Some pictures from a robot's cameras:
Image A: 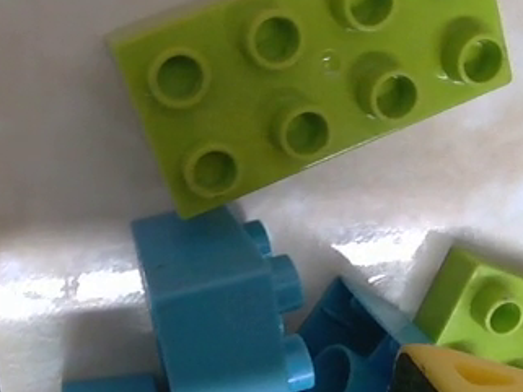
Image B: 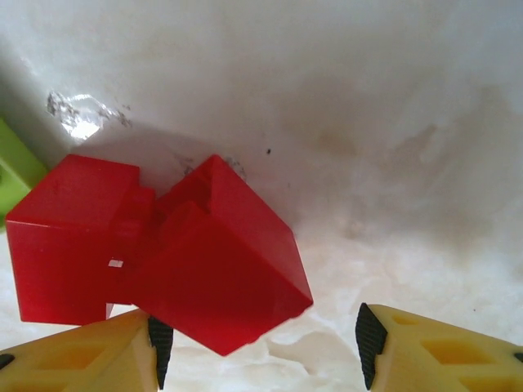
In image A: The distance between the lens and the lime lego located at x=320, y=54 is 10.4 centimetres.
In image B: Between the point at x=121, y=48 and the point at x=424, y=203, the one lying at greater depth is the point at x=424, y=203.
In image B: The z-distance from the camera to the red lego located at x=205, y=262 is 7.2 centimetres.
